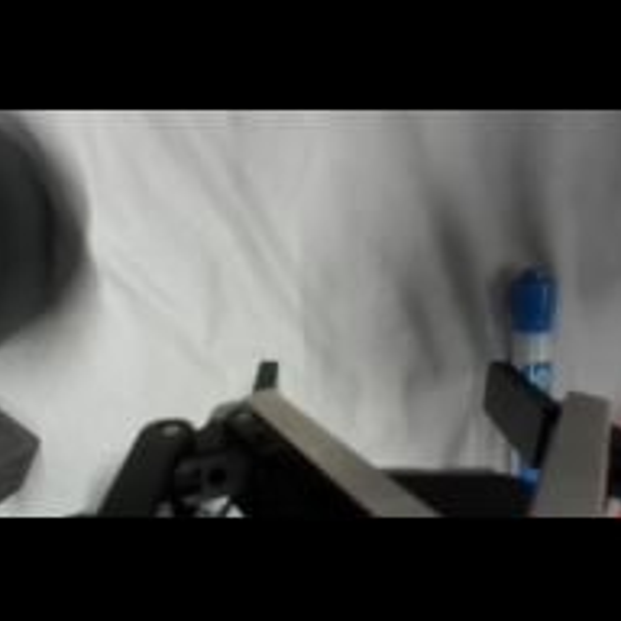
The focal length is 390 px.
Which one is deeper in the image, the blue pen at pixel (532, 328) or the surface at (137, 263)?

The surface at (137, 263)

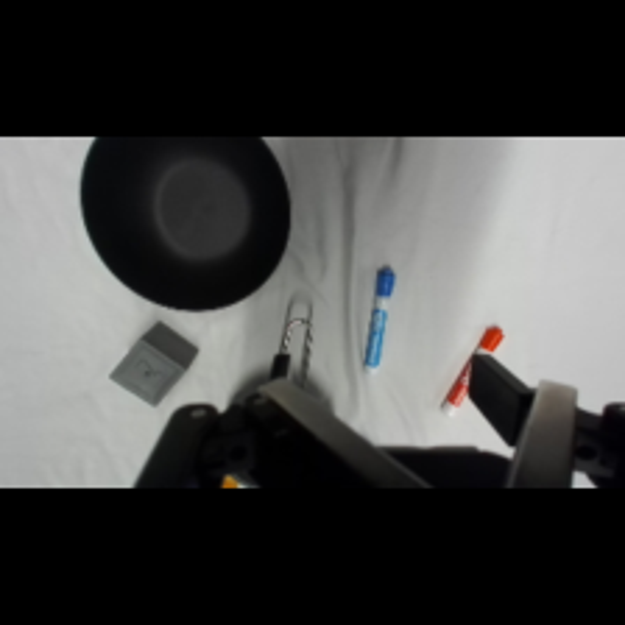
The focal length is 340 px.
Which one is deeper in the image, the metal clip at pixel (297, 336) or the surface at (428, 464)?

The metal clip at pixel (297, 336)

